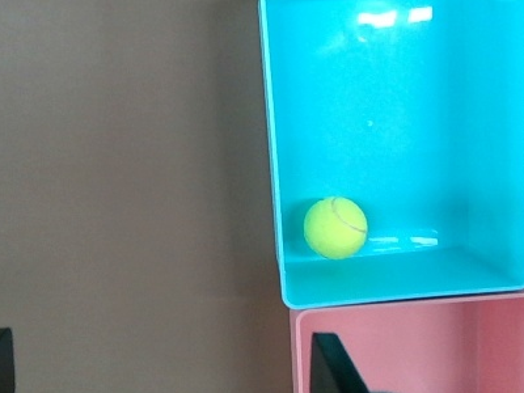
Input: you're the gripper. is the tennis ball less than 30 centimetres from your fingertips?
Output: No.
